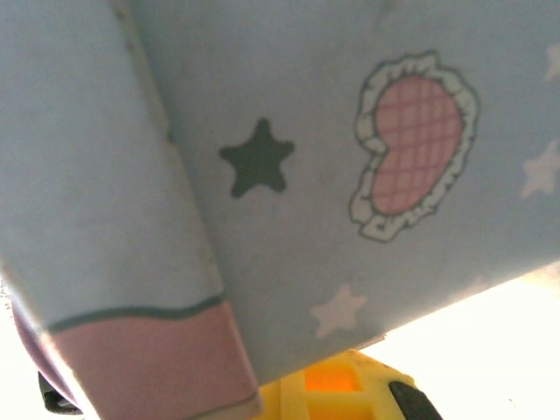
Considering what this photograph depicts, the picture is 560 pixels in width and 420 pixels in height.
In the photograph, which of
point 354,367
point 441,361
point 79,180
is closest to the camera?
point 79,180

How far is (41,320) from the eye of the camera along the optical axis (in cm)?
4.6

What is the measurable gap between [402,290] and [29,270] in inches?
2.19

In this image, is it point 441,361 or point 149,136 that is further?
point 441,361

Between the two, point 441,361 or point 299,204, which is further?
point 441,361

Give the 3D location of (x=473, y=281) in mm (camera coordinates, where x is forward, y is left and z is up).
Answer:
(62, -35, -12)

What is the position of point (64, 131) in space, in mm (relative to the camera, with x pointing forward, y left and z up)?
(41, 26, 10)

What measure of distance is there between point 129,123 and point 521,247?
0.222ft

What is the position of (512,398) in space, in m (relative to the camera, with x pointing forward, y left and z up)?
(0.102, -0.070, -0.055)

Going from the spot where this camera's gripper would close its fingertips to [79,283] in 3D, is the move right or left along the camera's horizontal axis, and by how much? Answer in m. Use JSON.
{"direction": "left", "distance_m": 0.028}

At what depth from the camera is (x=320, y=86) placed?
47mm

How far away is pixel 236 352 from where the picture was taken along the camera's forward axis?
2.09 inches

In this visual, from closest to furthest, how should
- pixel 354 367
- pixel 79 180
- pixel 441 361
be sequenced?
pixel 79 180
pixel 354 367
pixel 441 361

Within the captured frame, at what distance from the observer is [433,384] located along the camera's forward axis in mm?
150

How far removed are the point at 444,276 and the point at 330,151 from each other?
1.23 inches

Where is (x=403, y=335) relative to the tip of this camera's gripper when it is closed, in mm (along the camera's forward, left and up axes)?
(70, -58, -23)

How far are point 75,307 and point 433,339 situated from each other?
5.20 inches

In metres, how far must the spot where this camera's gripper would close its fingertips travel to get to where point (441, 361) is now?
0.080

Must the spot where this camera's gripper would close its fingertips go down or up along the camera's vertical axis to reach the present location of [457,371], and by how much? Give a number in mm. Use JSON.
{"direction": "down", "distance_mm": 24}

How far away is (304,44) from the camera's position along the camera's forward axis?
1.77 inches

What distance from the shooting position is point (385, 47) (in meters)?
0.047

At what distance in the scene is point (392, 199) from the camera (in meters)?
0.054

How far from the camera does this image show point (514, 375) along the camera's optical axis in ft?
0.320

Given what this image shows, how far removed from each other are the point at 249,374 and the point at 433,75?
5.5 cm

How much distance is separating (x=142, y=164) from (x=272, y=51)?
2.2cm

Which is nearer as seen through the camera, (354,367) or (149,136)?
(149,136)

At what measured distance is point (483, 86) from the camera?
0.052m
